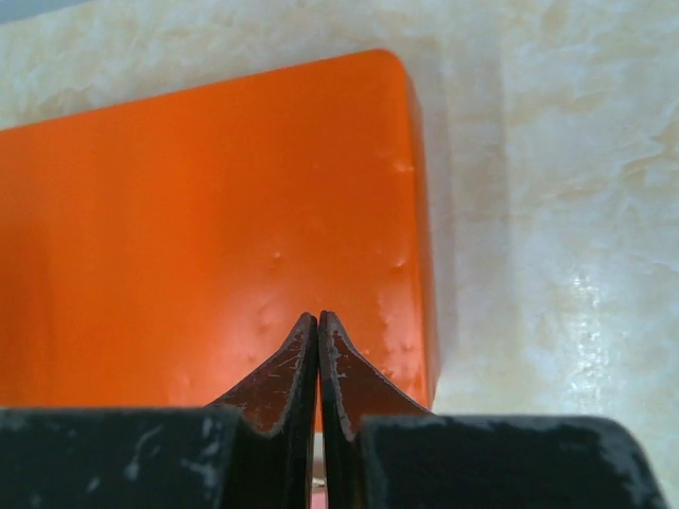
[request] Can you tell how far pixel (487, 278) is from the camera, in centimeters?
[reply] About 29.6 cm.
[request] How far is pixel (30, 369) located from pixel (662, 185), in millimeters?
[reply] Roughly 426 mm in a straight line.
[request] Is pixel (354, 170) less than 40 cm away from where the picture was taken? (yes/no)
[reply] Yes.
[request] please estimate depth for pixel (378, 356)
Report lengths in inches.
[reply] Estimated at 9.6 in.
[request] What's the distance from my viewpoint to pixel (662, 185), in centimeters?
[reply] I'd estimate 26.7 cm.
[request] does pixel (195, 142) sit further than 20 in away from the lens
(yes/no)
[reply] No.
